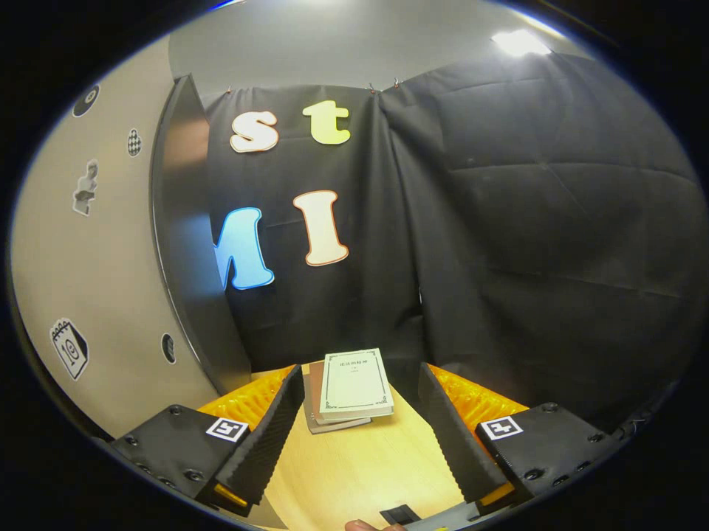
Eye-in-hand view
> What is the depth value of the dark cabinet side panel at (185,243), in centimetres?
Around 35.2 cm.
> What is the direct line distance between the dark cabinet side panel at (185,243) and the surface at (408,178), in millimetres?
Around 785 mm.
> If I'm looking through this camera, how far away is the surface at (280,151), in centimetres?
Around 79.1 cm.
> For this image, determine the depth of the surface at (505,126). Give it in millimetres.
Around 485 mm.
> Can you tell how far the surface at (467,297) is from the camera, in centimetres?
Around 71.5 cm.
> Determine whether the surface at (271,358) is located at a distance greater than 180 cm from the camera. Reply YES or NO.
NO.
